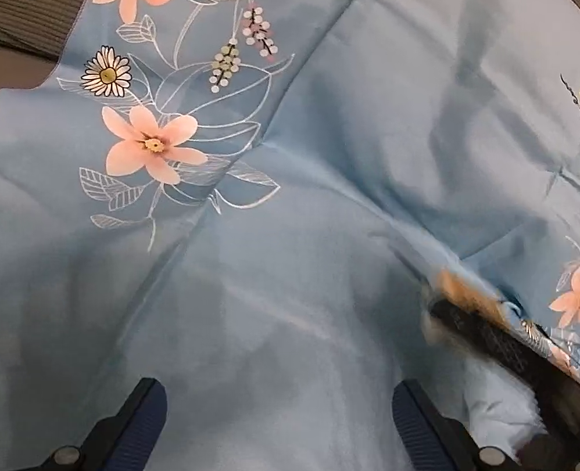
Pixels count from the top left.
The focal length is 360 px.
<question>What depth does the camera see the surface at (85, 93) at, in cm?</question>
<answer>about 28.0 cm</answer>
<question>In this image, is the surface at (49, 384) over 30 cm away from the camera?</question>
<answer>no</answer>
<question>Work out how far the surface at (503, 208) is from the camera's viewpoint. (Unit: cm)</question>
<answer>about 30.3 cm</answer>
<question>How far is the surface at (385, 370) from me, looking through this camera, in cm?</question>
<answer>about 23.0 cm</answer>
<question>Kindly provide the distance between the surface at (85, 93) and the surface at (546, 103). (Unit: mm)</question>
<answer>about 430 mm</answer>
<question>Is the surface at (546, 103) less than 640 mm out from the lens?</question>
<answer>yes</answer>
